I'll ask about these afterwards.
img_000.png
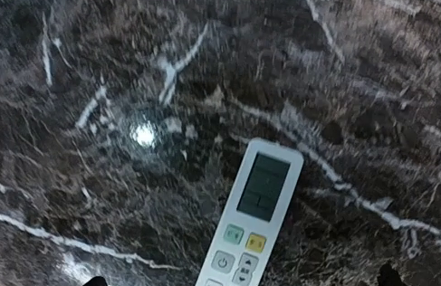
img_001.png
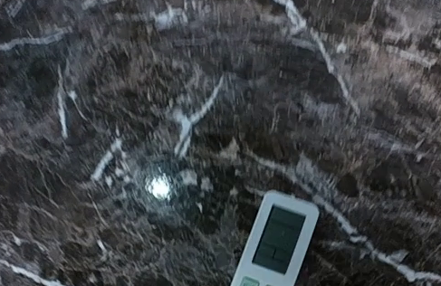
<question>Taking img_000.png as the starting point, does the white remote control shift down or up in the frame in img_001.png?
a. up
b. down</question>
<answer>b</answer>
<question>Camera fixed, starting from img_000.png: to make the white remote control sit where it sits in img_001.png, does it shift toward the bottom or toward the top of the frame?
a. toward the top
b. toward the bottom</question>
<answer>b</answer>
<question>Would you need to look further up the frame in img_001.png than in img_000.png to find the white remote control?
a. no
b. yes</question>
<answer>a</answer>
